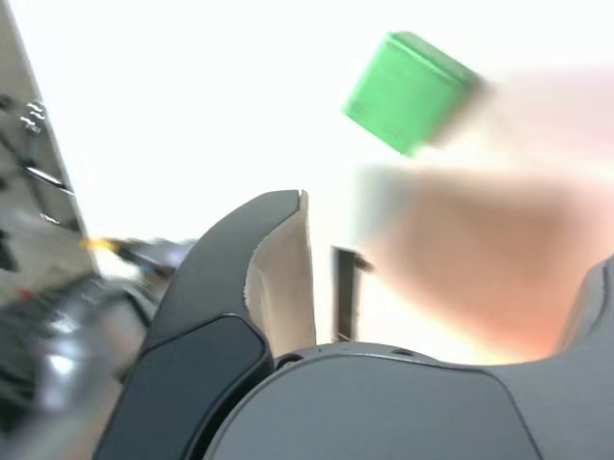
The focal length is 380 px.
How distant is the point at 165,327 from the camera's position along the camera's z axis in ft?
0.239

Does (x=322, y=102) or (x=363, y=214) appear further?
(x=363, y=214)

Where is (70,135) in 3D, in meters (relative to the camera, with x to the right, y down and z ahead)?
(-0.212, -0.085, 0.334)

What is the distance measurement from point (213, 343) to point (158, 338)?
11 mm

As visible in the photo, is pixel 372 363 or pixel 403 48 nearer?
pixel 372 363

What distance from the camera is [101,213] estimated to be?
0.368 metres

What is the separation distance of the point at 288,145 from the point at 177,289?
17.9 cm

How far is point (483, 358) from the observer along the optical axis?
0.841ft

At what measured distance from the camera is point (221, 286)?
8.0cm

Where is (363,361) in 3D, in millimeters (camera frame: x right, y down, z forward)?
(9, 21, 61)

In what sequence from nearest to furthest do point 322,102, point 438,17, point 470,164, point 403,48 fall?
point 403,48 < point 438,17 < point 470,164 < point 322,102

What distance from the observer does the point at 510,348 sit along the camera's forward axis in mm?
244

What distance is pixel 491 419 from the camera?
51 mm

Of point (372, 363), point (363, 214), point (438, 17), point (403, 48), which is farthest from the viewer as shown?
point (363, 214)

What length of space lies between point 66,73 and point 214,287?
0.316 m

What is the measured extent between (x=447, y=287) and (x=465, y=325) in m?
0.031

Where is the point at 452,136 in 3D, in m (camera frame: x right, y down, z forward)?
(0.077, -0.050, 0.199)

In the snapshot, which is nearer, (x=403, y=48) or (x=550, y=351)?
(x=403, y=48)

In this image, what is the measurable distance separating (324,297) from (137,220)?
19.1 centimetres

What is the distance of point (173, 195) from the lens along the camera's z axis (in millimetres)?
312

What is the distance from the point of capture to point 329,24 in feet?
0.658

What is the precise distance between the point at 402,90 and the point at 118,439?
15.5 cm

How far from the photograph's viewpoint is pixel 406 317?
0.881ft
